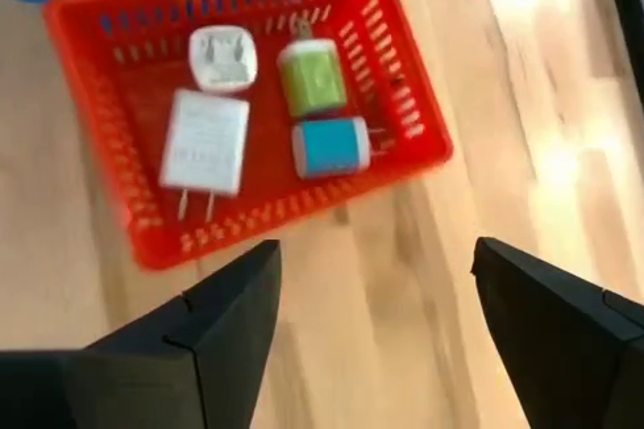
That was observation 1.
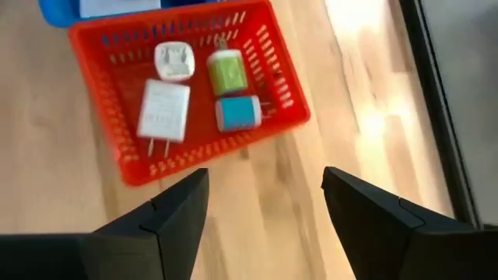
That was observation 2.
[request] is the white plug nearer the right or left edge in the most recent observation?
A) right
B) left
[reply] B) left
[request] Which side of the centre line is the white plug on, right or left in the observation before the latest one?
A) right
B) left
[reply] B) left
